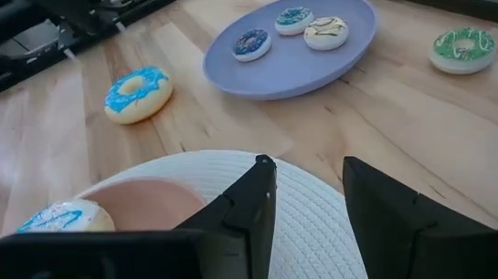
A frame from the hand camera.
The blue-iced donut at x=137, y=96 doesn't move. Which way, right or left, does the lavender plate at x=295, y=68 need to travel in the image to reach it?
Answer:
Left
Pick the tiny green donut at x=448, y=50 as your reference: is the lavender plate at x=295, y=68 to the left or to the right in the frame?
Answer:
Left
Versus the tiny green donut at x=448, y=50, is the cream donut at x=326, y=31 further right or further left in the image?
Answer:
Left
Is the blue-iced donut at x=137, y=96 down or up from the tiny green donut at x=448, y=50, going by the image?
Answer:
Down
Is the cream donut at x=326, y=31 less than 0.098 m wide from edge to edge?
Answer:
Yes
